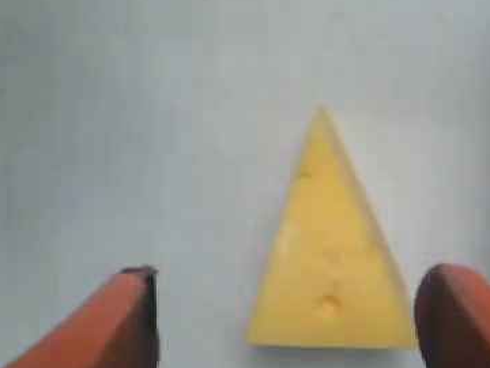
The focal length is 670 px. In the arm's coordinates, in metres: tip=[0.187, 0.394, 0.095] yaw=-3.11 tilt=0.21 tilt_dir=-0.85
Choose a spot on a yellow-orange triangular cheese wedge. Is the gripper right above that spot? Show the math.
Yellow-orange triangular cheese wedge: at (323, 262)
Going straight down, the gripper lands at: (328, 196)
Gap right in the image ≈ -0.001 m
Gap up in the image ≈ -0.019 m
Image right, in the arm's axes = (cos(yaw), sin(yaw)) = (cos(-3.11), sin(-3.11)) = (-1.000, -0.032)
Image up, in the arm's axes = (-sin(yaw), cos(yaw)) = (0.032, -1.000)
Move = gap right · image right + gap up · image up = -0.001 · (-1.000, -0.032) + (-0.019) · (0.032, -1.000) = (0.000, 0.019) m
Goal = tip + move = (0.187, 0.394) + (0.000, 0.019) = (0.187, 0.413) m
Distance to move = √(0.000² + 0.019²) = 0.019 m
Lined up (within 0.02 m)? 0.019 < 0.02, so yes
